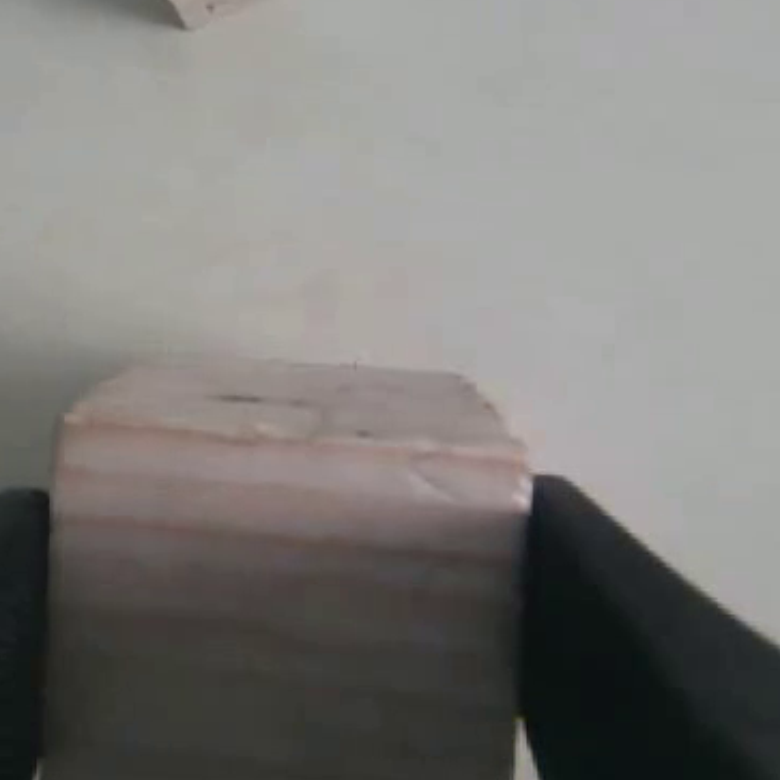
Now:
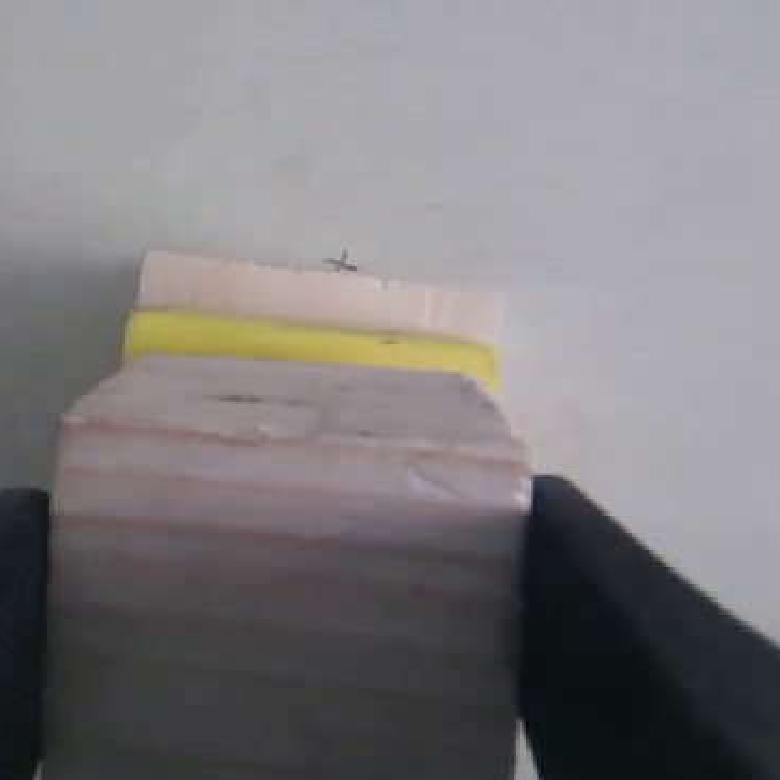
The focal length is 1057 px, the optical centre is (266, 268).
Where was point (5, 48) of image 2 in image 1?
[79, 186]
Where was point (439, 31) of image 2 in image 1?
[439, 184]
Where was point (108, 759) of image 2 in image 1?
moved
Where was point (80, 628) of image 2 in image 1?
moved
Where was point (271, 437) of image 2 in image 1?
moved
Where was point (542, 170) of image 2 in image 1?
[523, 304]
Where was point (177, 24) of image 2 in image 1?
[221, 171]
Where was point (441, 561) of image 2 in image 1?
moved
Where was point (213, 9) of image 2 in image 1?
[252, 160]
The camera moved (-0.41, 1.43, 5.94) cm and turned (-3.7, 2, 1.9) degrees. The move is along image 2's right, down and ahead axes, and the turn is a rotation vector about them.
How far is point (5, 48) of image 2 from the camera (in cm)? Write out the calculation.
In image 1: (79, 186)
Lens distortion: small
Without the rotation = (79, 186) rotated by (3.7, -2, -1.9) degrees = (35, 123)
Shift in y = 123 − 48 = 75 px
Pixels from centre = 123 − 268 = -145 px
Depth = (focal length × move down − pixels from centre × move ahead) ÷ shift = (1057 × 1.43 − (-145) × 5.94) ÷ 75 = (1511.51 − (-861.3)) ÷ 75 = 2372.81 ÷ 75 = 31.6 cm
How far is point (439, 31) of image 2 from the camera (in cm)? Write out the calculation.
In image 1: (439, 184)
Lens distortion: small
Without the rotation = (439, 184) rotated by (3.7, -2, -1.9) degrees = (398, 110)
Shift in y = 110 − 31 = 79 px
Pixels from centre = 110 − 268 = -158 px
Depth = (focal length × move down − pixels from centre × move ahead) ÷ shift = (1057 × 1.43 − (-158) × 5.94) ÷ 79 = (1511.51 − (-938.52)) ÷ 79 = 2450.03 ÷ 79 = 31.0 cm
